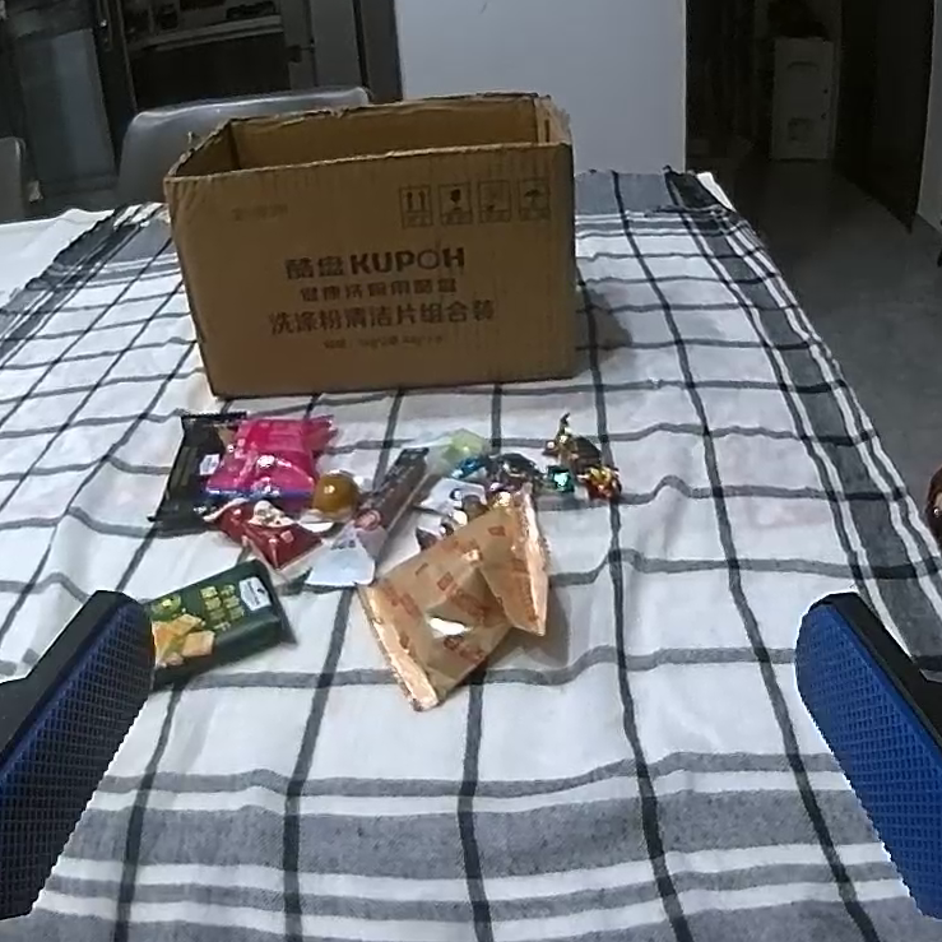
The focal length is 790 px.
The camera is separated from the cardboard box @ column 353, row 247 by 0.441 m.
The distance of the checked cloth @ column 602, row 891 from the cardboard box @ column 353, row 247 is about 0.348 m.
The estimated width of the cardboard box @ column 353, row 247 is 0.230 m.
